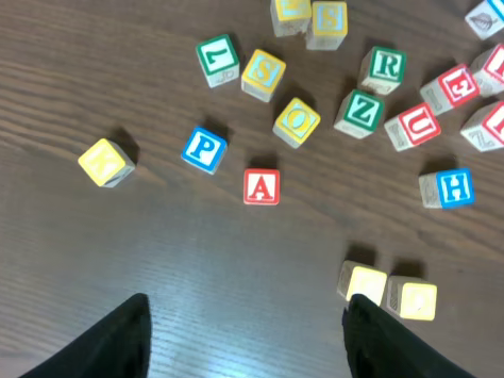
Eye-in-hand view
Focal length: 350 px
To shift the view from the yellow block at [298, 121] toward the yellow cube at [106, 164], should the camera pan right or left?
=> left
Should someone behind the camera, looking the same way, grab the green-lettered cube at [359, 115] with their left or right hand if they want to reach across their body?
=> left
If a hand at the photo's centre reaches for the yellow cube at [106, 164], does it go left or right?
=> left
